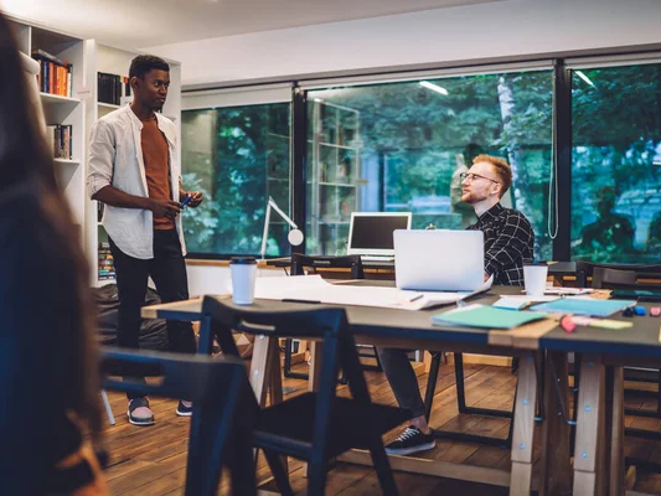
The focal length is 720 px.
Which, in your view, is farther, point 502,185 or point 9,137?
point 502,185

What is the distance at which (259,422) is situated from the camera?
168 cm

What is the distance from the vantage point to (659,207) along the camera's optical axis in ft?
16.3

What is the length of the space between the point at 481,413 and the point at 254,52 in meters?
3.77

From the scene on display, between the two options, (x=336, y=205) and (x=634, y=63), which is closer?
(x=634, y=63)

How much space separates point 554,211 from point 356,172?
1.74 metres

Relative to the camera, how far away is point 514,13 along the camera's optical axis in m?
5.04

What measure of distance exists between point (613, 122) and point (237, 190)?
3234 millimetres

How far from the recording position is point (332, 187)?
623 centimetres

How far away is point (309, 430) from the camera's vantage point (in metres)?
1.62

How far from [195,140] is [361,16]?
80.6 inches

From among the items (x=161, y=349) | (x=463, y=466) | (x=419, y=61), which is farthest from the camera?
(x=419, y=61)

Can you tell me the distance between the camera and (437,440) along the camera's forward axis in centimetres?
296

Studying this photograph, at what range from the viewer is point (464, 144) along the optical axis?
18.6 ft

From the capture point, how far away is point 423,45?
17.5ft

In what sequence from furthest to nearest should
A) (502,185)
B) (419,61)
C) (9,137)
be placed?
(419,61) > (502,185) > (9,137)

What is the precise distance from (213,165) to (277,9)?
1.82 meters

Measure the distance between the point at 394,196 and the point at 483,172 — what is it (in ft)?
9.83

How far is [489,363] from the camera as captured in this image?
478 cm

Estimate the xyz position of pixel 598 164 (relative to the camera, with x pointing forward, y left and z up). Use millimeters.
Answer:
(5129, -1901, 594)

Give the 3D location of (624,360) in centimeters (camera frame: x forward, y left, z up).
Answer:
(178, -72, -28)

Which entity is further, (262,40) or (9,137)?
(262,40)

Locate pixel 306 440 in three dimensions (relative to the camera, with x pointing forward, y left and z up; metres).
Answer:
(1.52, 0.05, -0.41)
